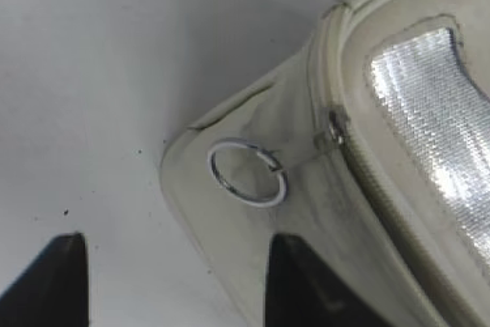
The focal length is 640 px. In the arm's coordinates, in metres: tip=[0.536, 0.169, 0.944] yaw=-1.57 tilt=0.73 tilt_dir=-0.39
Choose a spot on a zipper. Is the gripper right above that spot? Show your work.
Zipper: pixel (359, 186)
Going straight down, the gripper lands at: (42, 300)
Gap right in the picture ≈ 0.070 m
Gap up in the picture ≈ 0.032 m
Picture right, in the arm's axes = (cos(yaw), sin(yaw)) = (cos(-1.57), sin(-1.57)) = (0.001, -1.000)
Picture up, in the arm's axes = (-sin(yaw), cos(yaw)) = (1.000, 0.001)
Move = gap right * picture right + gap up * picture up = 0.070 * (0.001, -1.000) + 0.032 * (1.000, 0.001) = (0.032, -0.070) m
Goal = tip + move = (0.536, 0.169) + (0.032, -0.070) = (0.568, 0.099) m
Length of the move = sqrt(0.032^2 + (-0.070)^2) = 0.077 m
Lined up (within 0.02 m)? 0.077 >= 0.02, so no
